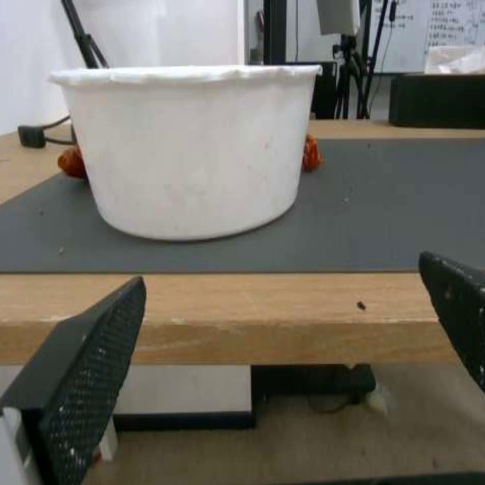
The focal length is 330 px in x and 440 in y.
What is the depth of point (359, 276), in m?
0.211
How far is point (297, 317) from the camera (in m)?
0.182
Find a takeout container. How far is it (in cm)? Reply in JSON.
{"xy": [191, 147], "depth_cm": 21.5}
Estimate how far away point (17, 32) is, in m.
0.697
